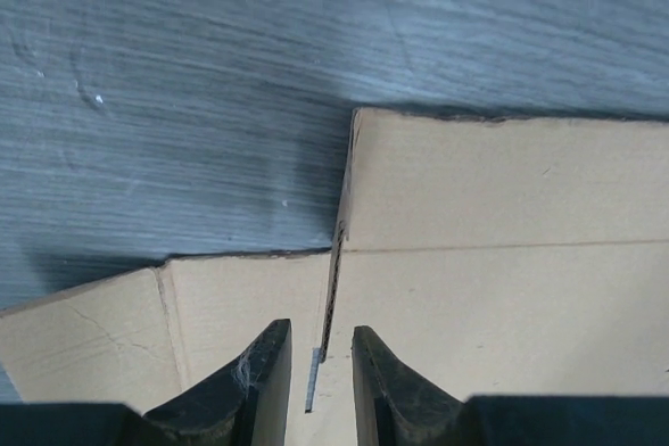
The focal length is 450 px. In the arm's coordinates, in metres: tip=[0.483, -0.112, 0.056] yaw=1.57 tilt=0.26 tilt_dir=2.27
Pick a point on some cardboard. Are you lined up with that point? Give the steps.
Cardboard: at (511, 253)
Going straight down, the gripper lands at: (298, 254)
Gap right in the image ≈ 0.097 m
Gap up in the image ≈ -0.012 m
Image right, in the arm's axes = (cos(yaw), sin(yaw)) = (cos(1.57), sin(1.57)) = (0.001, 1.000)
Image up, in the arm's axes = (-sin(yaw), cos(yaw)) = (-1.000, 0.001)
Move = gap right × image right + gap up × image up = 0.097 × (0.001, 1.000) + (-0.012) × (-1.000, 0.001) = (0.012, 0.097) m
Target = tip + move = (0.483, -0.112) + (0.012, 0.097) = (0.495, -0.015) m
Length of the move = √(0.012² + 0.097²) = 0.098 m
Lined up (within 0.02 m)? 0.098 ≥ 0.02, so no
